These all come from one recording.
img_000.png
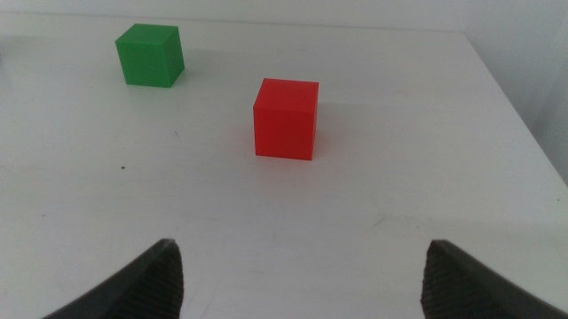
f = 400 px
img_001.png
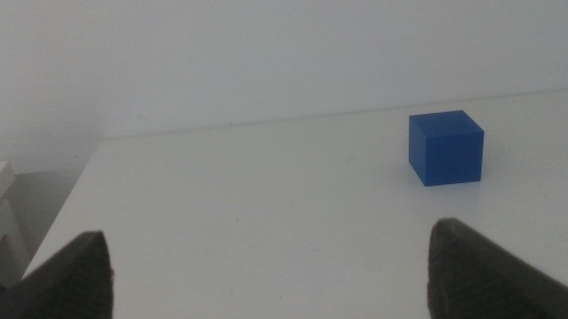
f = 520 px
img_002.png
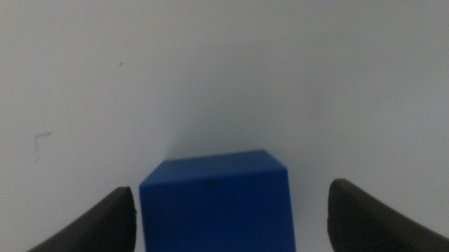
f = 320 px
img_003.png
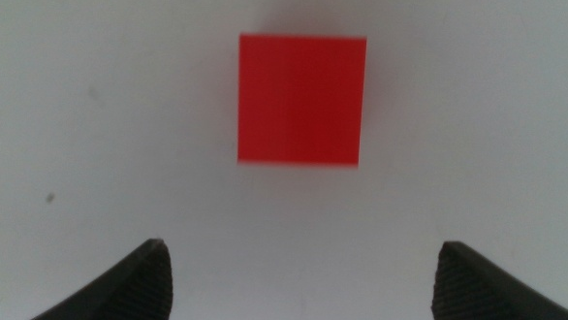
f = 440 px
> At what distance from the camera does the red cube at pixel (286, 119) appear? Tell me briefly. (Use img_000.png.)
It's roughly 32.9 centimetres from the lens.
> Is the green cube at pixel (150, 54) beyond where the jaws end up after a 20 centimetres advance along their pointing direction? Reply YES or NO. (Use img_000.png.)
YES.
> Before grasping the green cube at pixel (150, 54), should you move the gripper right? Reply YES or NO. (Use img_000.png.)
NO.
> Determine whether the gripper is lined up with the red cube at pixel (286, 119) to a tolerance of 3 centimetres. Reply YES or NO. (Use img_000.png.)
YES.
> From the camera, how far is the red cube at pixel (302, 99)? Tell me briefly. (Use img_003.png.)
Somewhere near 17.2 centimetres.
